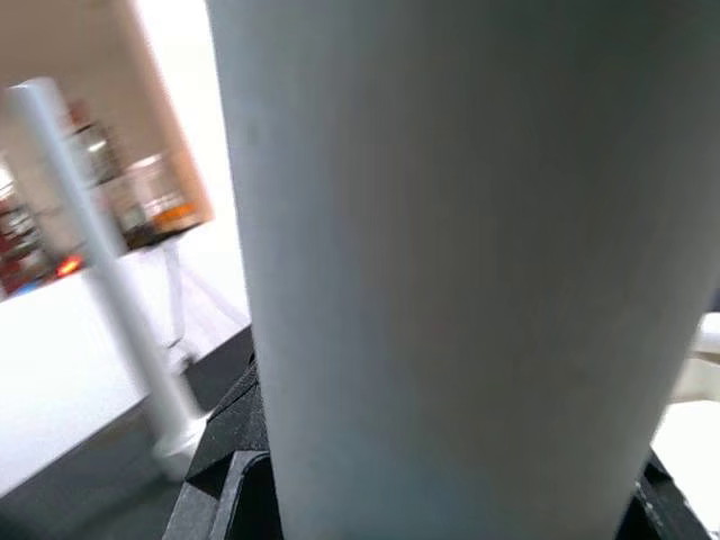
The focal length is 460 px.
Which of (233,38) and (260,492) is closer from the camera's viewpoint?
(233,38)

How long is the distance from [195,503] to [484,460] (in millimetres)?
39

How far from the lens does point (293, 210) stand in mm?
47

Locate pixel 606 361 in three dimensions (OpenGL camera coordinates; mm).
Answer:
(26, -10, -47)

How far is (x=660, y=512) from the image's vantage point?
0.200 feet

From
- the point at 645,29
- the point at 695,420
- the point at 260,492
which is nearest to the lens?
the point at 645,29

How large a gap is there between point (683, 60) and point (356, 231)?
0.030 m

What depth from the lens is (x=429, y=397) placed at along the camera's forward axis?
49 millimetres

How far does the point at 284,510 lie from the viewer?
6.4 centimetres

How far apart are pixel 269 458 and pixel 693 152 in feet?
0.203

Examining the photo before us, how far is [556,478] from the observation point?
0.176ft

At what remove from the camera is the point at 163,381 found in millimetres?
423

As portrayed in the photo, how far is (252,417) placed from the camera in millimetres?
71

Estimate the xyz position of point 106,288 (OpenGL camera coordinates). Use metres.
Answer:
(-0.216, -0.019, -0.388)

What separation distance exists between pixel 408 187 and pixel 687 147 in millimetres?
24

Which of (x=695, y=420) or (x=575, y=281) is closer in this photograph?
(x=575, y=281)

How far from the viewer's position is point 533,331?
0.147 feet

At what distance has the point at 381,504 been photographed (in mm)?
57

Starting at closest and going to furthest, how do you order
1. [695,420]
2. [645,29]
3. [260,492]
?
[645,29] < [260,492] < [695,420]

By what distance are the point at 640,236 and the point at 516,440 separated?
0.025 metres

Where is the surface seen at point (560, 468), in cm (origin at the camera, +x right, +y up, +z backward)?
(2.4, -2.4, -5.3)

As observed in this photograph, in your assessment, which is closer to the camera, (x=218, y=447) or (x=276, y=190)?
(x=276, y=190)

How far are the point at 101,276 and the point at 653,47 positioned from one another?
0.426 meters
